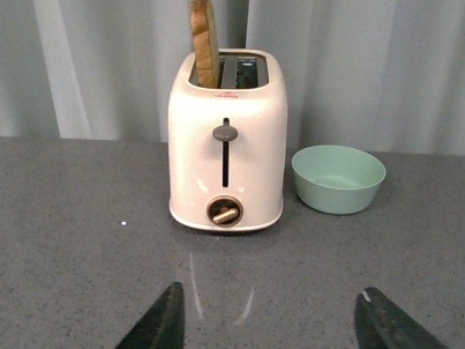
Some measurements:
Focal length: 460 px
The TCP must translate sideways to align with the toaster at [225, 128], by 1.0 cm left.
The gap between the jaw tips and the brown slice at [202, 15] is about 44.2 cm.
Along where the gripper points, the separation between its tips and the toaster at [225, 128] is 33.7 cm.
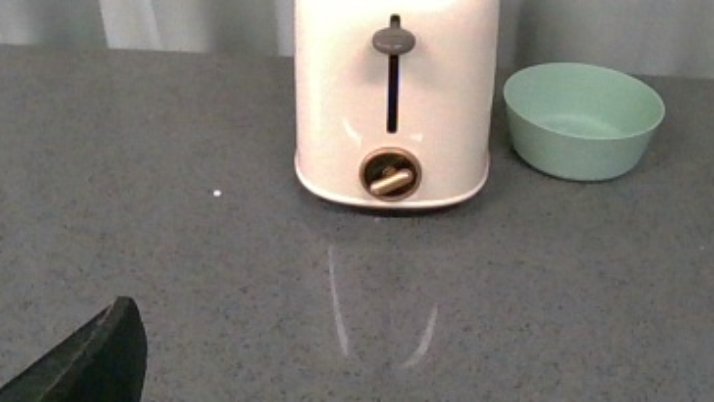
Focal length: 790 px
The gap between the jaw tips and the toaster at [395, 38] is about 35.1 cm.
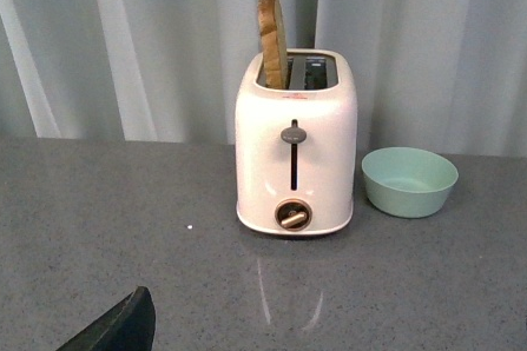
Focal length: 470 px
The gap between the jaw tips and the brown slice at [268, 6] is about 44.9 cm.
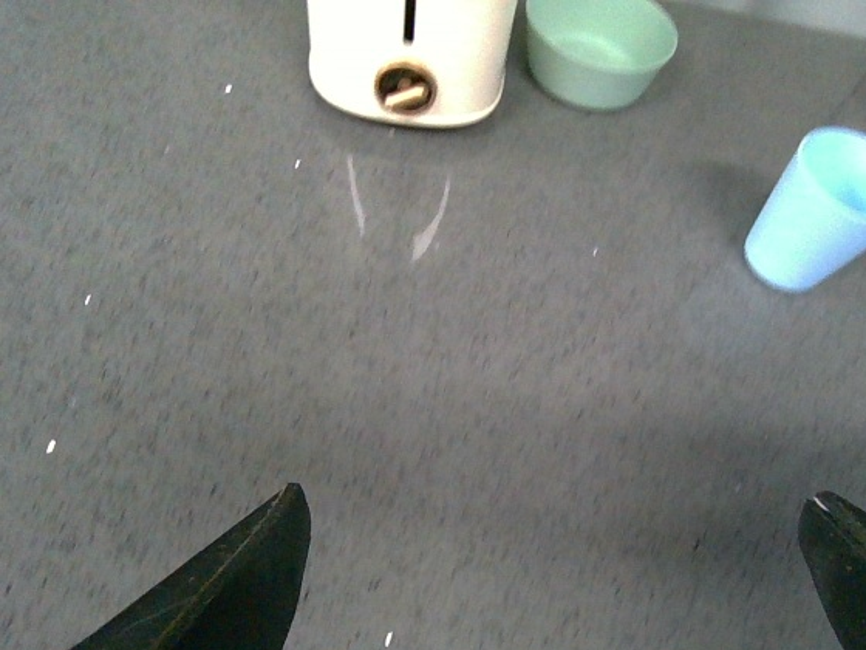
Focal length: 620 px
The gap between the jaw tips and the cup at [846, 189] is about 39.4 cm.
